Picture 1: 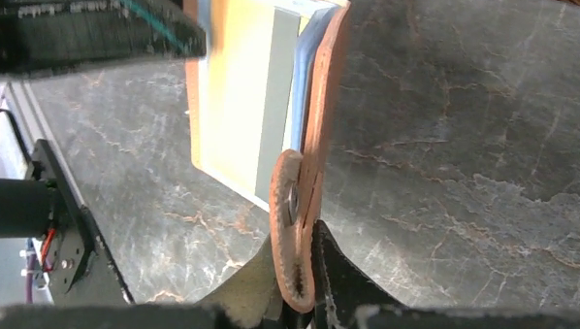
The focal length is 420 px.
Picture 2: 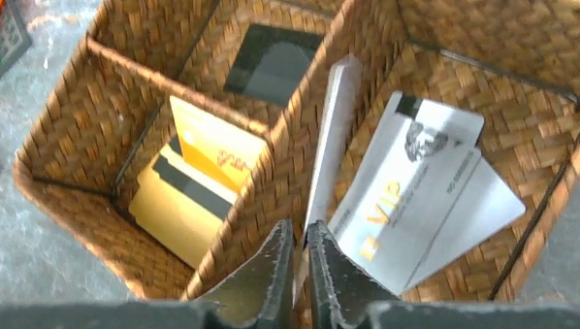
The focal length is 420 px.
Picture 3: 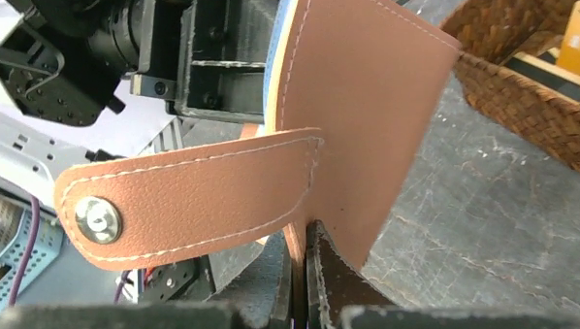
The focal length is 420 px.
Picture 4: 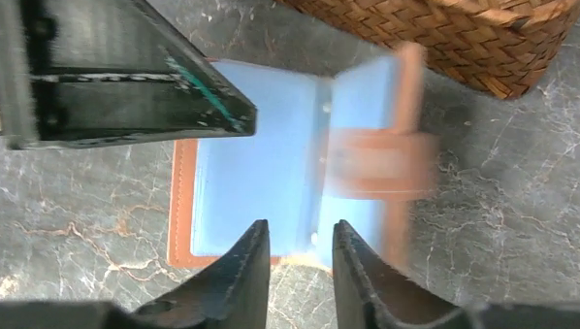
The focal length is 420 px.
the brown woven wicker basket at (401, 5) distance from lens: 17.0 centimeters
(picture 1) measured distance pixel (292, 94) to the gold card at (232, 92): 4.1 centimeters
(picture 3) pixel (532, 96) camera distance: 25.3 centimeters
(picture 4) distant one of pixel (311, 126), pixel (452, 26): pixel (311, 126)
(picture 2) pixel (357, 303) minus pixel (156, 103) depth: -23.8 centimeters
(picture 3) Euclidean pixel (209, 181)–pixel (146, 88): 12.0 centimeters
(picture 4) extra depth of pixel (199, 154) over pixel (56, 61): 4.6 centimeters
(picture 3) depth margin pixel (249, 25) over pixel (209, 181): 10.3 centimeters
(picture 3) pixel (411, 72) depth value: 12.6 centimeters
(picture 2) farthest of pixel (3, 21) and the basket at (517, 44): pixel (3, 21)
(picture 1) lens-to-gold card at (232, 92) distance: 18.6 centimeters
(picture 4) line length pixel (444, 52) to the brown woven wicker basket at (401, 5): 3.5 centimeters
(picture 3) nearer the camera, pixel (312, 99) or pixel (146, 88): pixel (312, 99)
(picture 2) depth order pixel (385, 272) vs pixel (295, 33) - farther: pixel (295, 33)
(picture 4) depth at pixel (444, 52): 19.0 centimeters
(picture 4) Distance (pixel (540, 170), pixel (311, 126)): 11.3 centimeters
